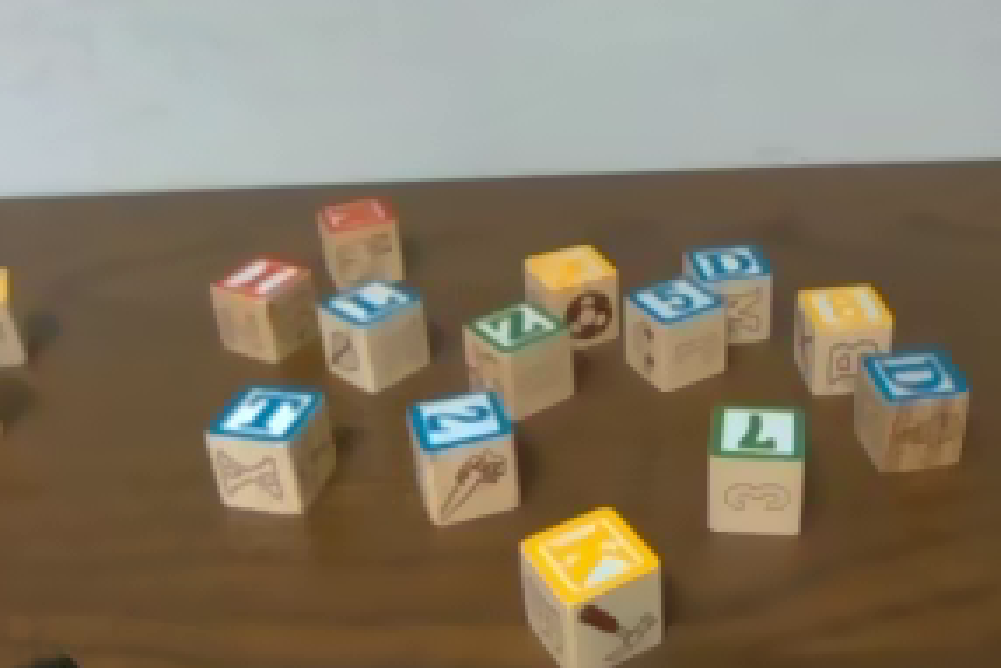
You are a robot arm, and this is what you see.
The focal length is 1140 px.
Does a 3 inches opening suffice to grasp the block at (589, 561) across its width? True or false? True
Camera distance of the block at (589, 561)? 30.9 centimetres
